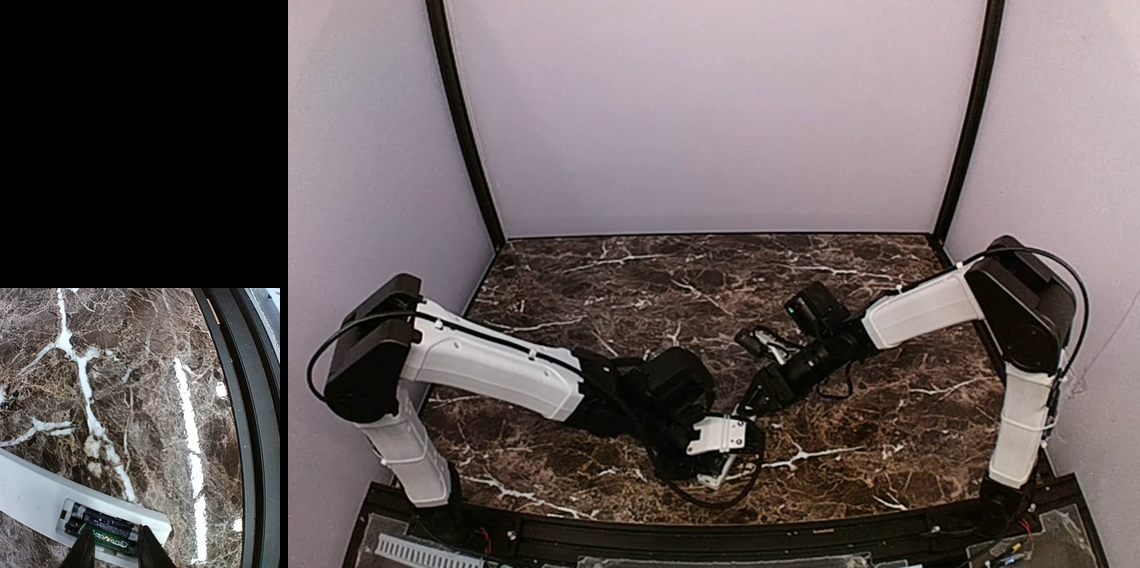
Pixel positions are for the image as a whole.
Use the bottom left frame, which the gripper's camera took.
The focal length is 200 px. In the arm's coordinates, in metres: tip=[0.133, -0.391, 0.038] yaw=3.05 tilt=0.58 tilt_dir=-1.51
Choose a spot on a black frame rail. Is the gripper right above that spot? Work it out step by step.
Black frame rail: at (256, 434)
Going straight down, the gripper lands at: (118, 529)
Error right in the picture ≈ 0.098 m
Error up in the picture ≈ 0.050 m
Picture right, in the arm's axes = (cos(yaw), sin(yaw)) = (cos(3.05), sin(3.05)) = (-0.996, 0.091)
Picture up, in the arm's axes = (-sin(yaw), cos(yaw)) = (-0.091, -0.996)
Move = error right × picture right + error up × picture up = 0.098 × (-0.996, 0.091) + 0.050 × (-0.091, -0.996) = (-0.102, -0.041) m
Target = tip + move = (0.133, -0.391) + (-0.102, -0.041) = (0.031, -0.432) m
Distance to move = √((-0.102)² + (-0.041)²) = 0.110 m
Lined up (within 0.02 m)? 0.110 ≥ 0.02, so no
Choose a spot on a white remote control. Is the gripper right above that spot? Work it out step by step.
White remote control: at (24, 489)
Going straight down, the gripper lands at: (118, 529)
Error right in the picture ≈ -0.055 m
Error up in the picture ≈ 0.021 m
Picture right, in the arm's axes = (cos(yaw), sin(yaw)) = (cos(3.05), sin(3.05)) = (-0.996, 0.091)
Picture up, in the arm's axes = (-sin(yaw), cos(yaw)) = (-0.091, -0.996)
Move = error right × picture right + error up × picture up = -0.055 × (-0.996, 0.091) + 0.021 × (-0.091, -0.996) = (0.053, -0.026) m
Target = tip + move = (0.133, -0.391) + (0.053, -0.026) = (0.186, -0.417) m
Distance to move = √(0.053² + (-0.026)²) = 0.059 m
Lined up (within 0.02 m)? 0.059 ≥ 0.02, so no
